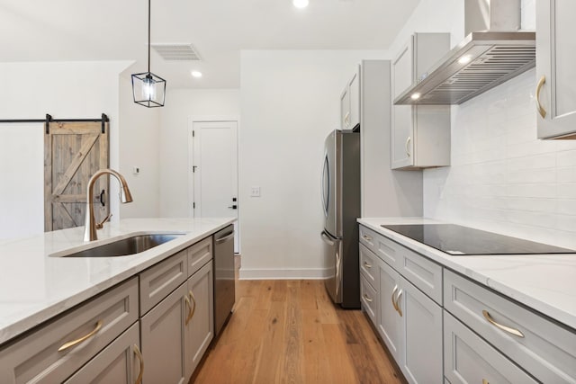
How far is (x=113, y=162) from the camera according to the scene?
148 inches

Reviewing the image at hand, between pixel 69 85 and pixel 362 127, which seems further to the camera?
pixel 69 85

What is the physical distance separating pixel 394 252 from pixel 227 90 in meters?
4.04

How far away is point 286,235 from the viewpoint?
344 centimetres

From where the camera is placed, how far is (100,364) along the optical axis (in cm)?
78

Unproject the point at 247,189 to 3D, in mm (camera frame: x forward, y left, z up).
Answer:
(3439, 508, 33)

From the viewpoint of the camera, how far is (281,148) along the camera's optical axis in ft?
11.3

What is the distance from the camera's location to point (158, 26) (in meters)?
2.89

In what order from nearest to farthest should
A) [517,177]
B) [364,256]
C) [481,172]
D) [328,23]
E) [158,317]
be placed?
[158,317] < [517,177] < [481,172] < [364,256] < [328,23]

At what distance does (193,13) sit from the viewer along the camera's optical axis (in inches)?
106

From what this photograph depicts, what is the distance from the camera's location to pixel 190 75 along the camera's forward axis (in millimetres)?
4141

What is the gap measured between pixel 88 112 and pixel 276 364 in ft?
12.9

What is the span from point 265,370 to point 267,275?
1.71m

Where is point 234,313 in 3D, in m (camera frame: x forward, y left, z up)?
(2.50, 0.48, -1.09)

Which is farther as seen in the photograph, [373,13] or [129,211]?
[129,211]

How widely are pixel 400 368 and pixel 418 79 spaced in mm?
1637

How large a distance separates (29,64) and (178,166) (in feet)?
7.54

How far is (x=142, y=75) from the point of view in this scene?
2.10m

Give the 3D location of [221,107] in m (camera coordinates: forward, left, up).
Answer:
(4.69, 1.12, 1.43)

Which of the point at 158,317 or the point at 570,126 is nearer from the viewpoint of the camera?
the point at 570,126

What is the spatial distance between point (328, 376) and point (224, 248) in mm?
1102

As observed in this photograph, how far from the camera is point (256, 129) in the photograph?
11.3 feet

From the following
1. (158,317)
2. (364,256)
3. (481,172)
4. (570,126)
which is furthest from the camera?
(364,256)
